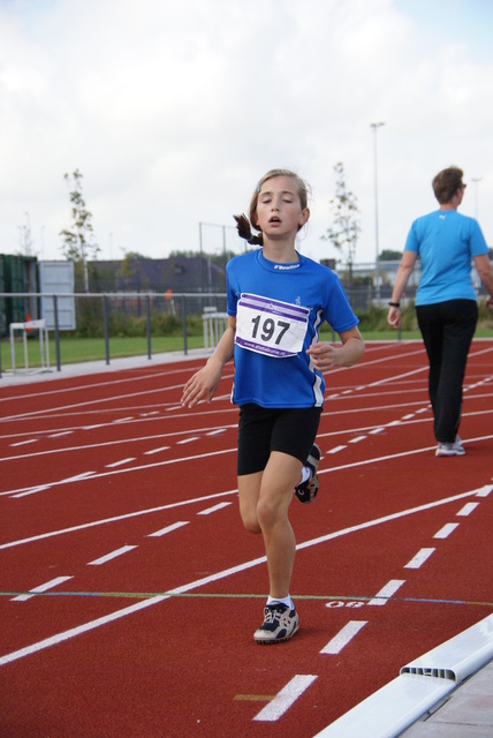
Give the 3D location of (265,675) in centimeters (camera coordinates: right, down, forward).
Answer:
(7, 105, 384)

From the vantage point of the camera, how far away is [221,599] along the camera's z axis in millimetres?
4840

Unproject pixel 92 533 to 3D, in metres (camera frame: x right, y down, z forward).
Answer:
(-0.87, 0.93, 6.32)

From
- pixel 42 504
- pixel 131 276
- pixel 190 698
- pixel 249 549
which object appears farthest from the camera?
pixel 131 276

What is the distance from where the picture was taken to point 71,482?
323 inches

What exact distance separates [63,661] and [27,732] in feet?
2.29

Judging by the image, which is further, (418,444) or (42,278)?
(42,278)

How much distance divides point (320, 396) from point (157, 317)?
105 feet

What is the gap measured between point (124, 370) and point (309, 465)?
641 inches

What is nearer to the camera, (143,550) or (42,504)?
(143,550)

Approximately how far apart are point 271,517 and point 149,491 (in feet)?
11.4

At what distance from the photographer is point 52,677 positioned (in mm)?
3855

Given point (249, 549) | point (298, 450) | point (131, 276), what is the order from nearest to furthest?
point (298, 450) → point (249, 549) → point (131, 276)

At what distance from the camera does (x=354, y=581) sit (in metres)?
5.07

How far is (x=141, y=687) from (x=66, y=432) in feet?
26.1

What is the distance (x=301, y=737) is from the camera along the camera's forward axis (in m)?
3.22

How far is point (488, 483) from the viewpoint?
24.8 feet

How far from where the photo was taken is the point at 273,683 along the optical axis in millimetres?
3748

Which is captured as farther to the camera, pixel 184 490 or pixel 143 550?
pixel 184 490

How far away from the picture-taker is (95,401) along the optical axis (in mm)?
15008

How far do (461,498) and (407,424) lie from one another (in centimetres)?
426

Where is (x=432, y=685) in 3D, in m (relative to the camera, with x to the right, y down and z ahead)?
(0.57, 0.97, 3.42)

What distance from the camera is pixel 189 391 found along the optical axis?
4.49 metres
